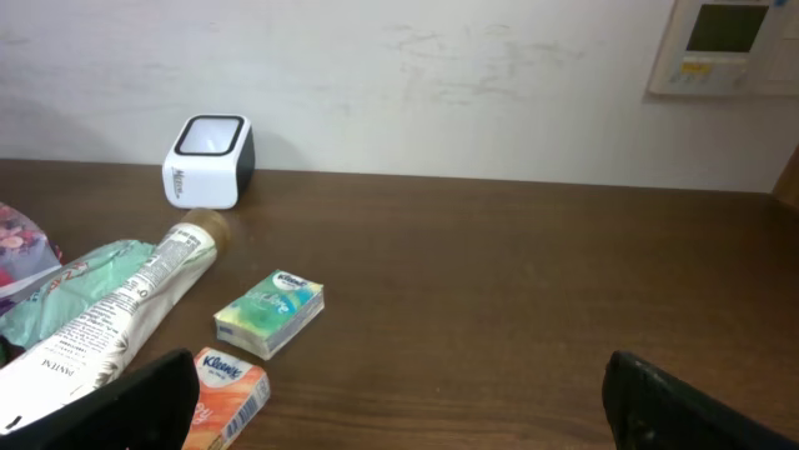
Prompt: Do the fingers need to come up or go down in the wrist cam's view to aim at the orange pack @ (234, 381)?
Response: down

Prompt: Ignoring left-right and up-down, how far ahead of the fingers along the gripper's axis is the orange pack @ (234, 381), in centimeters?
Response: 12.4

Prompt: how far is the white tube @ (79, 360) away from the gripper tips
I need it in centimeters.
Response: 27.3

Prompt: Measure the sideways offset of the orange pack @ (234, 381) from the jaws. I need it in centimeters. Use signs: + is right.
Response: -10.6

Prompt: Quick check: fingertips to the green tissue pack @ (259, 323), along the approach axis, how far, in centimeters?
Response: 17.3

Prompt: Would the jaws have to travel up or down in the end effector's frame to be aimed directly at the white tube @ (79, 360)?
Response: down

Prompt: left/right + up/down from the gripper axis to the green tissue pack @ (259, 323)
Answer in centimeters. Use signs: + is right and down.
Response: (-10.4, 12.3)

